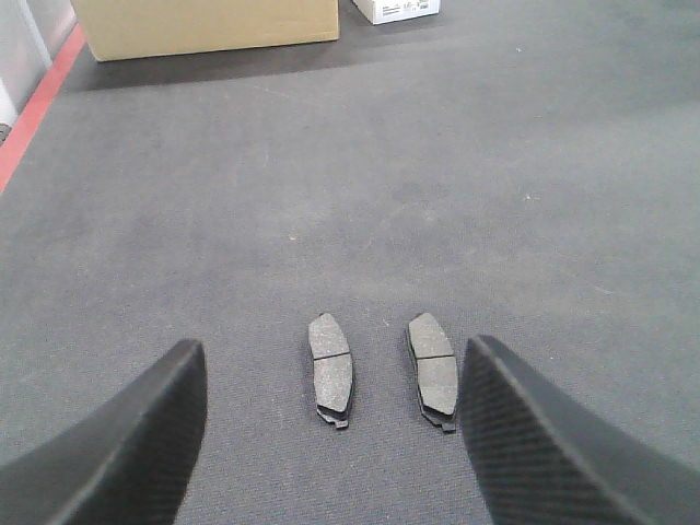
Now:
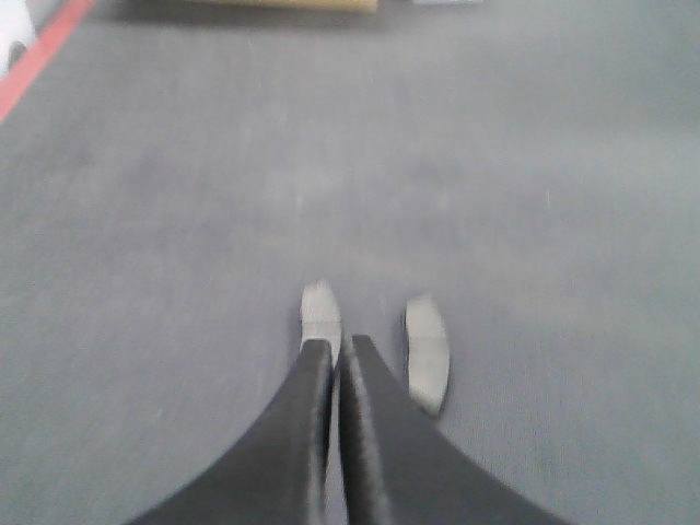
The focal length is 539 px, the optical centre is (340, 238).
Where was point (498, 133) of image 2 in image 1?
[472, 143]
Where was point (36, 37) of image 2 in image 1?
[19, 116]
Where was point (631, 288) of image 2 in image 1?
[619, 274]
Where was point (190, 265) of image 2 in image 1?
[198, 316]
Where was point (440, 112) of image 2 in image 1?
[414, 130]
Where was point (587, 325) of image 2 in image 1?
[583, 317]
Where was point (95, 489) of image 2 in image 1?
out of view
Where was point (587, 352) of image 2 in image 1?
[587, 343]
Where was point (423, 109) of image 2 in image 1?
[398, 131]
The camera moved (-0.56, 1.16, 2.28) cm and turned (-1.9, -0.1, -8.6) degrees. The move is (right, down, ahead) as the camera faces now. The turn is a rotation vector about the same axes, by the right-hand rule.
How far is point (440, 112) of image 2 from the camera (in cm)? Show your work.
In image 1: (414, 130)
Lens distortion: small
Without the rotation = (414, 130) rotated by (1.9, 0.1, 8.6) degrees = (432, 124)
Parallax in y = 124 - 112 = 12 px
Pixels from centre = 124 - 238 = -114 px
Depth = (focal length * move down - pixels from centre * move ahead) / parallax = (539 * 1.16 - (-114) * 2.28) / 12 = (625.24 - (-259.92)) / 12 = 885.16 / 12 = 73.8 cm
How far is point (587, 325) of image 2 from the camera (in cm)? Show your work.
In image 1: (583, 317)
Lens distortion: small
Without the rotation = (583, 317) rotated by (1.9, 0.1, 8.6) degrees = (570, 334)
Parallax in x = 570 - 587 = -17 px
Pixels from centre = 570 - 340 = 230 px
Depth = (focal length * move right - pixels from centre * move ahead) / parallax = (539 * (-0.56) - 230 * 2.28) / (-17) = (-301.84 - 524.4) / (-17) = -826.24 / (-17) = 48.6 cm
